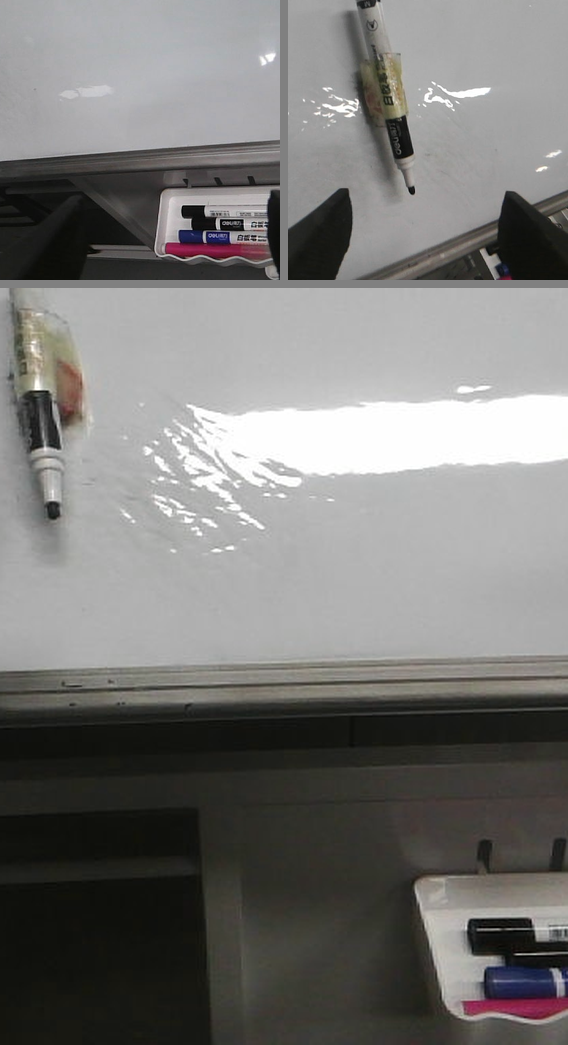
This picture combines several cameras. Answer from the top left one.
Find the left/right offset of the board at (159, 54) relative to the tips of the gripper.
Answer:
1.1 cm to the left, more or less.
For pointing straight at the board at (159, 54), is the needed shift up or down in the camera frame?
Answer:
Up in the wrist-cam view.
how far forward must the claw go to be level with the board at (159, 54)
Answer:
The board at (159, 54): 16.9 cm.
